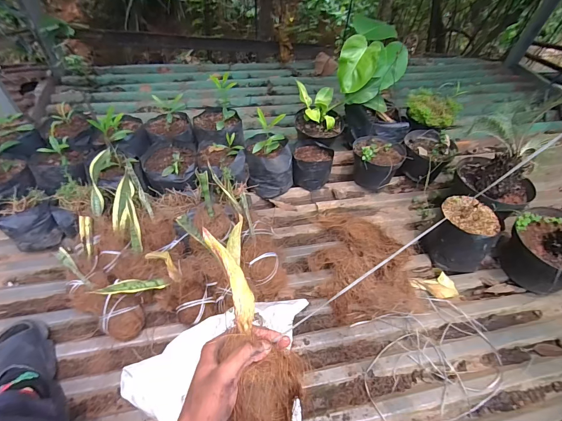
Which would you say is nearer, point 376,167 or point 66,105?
point 376,167

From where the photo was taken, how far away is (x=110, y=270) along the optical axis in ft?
2.484

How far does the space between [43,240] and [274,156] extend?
0.667 meters

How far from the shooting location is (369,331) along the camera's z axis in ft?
2.481

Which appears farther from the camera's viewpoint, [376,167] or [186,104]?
[186,104]

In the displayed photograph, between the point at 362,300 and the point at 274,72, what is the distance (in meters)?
1.230

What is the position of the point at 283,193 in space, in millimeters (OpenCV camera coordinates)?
(8, -57, 1054)

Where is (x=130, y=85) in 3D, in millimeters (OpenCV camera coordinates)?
(-667, -557, 1443)

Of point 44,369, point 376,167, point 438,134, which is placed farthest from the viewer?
point 438,134

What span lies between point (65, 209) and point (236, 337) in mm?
729

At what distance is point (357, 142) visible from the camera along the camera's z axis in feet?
3.586

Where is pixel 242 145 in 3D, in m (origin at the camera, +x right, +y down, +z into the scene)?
(-0.119, -0.205, 1.005)

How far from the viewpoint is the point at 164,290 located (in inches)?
29.30

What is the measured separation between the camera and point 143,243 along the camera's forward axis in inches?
29.20

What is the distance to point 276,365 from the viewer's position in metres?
0.323

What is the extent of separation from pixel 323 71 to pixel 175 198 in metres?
1.093

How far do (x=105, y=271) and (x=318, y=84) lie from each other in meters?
1.215

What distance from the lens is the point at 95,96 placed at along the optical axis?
1.347 m

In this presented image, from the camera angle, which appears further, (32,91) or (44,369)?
(32,91)

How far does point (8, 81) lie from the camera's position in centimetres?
136.1

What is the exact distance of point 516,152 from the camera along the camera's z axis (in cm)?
88.8

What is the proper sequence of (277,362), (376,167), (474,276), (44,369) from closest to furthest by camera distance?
1. (277,362)
2. (44,369)
3. (474,276)
4. (376,167)

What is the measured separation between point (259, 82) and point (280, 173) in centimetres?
73.0
